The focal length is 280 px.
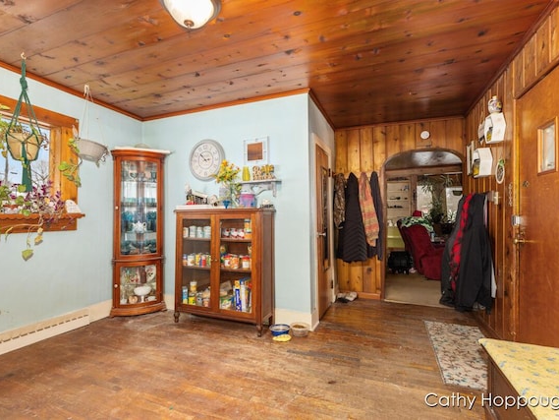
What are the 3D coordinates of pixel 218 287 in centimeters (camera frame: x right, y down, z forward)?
(-61, 77, 280)

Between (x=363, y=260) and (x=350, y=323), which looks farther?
(x=363, y=260)

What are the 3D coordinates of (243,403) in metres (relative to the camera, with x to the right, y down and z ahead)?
(-0.22, 1.14, 1.67)

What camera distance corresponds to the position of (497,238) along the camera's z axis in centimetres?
258

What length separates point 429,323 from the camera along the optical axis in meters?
2.98

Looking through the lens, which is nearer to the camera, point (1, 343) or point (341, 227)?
point (1, 343)

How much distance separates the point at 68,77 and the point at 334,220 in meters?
3.25

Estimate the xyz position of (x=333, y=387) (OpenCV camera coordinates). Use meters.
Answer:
(0.35, 1.15, 1.86)

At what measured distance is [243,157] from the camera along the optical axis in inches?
123

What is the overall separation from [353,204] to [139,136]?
9.53ft

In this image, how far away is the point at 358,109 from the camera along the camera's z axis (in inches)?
134

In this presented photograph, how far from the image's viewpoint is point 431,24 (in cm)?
190

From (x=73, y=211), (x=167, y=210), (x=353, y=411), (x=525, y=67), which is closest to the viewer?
(x=353, y=411)

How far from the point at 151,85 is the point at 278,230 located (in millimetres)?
1899

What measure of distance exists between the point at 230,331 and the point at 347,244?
6.02 feet

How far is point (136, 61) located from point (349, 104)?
2196 mm

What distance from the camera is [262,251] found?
2.68 metres

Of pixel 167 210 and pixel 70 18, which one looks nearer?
pixel 70 18

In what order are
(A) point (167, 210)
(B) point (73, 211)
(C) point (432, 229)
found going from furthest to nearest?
1. (C) point (432, 229)
2. (A) point (167, 210)
3. (B) point (73, 211)

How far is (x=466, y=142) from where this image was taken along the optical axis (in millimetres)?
3613

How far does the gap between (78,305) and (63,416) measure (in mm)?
1508

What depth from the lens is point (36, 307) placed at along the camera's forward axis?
8.07ft

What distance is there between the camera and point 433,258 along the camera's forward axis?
15.4ft
